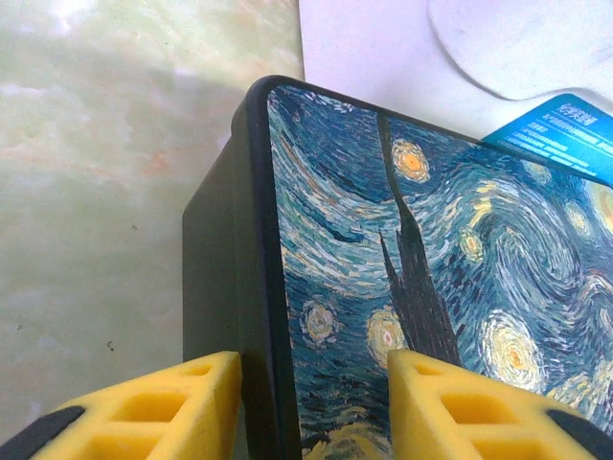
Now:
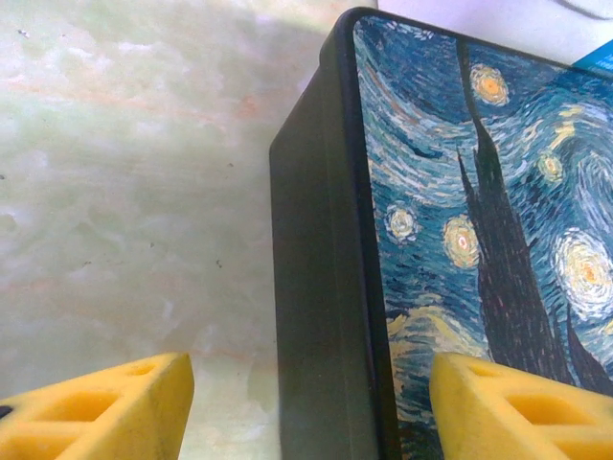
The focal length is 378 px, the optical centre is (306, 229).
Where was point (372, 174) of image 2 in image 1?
[285, 265]
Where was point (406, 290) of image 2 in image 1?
[326, 407]
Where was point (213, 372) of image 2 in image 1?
out of view
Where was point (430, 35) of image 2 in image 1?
[350, 108]
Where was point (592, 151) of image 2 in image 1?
[508, 227]
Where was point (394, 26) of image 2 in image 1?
[312, 97]
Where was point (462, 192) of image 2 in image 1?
[385, 279]
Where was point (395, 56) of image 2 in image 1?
[313, 128]
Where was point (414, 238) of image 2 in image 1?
[334, 339]
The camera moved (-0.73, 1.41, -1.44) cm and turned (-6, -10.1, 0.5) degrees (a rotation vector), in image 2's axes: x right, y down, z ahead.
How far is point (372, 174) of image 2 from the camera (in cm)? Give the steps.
In image 1: (285, 265)
Lens distortion: small
Corrected for the turn = (285, 265) rotated by (6, 10.1, -0.5) degrees = (352, 225)
Disparity in y = 225 − 174 = 51 px
Pixels from centre = 225 − 229 = -4 px
Depth = (focal length × move down − pixels from centre × move ahead) / disparity = (378 × 1.41 − (-4) × (-1.44)) / 51 = (532.98 − 5.76) / 51 = 527.22 / 51 = 10.3 cm
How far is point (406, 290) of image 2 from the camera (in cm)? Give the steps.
In image 1: (326, 407)
Lens distortion: small
Corrected for the turn = (326, 407) rotated by (6, 10.1, -0.5) degrees = (393, 364)
Disparity in y = 364 − 290 = 74 px
Pixels from centre = 364 − 229 = 135 px
Depth = (focal length × move down − pixels from centre × move ahead) / disparity = (378 × 1.41 − 135 × (-1.44)) / 74 = (532.98 − (-194.4)) / 74 = 727.38 / 74 = 9.8 cm
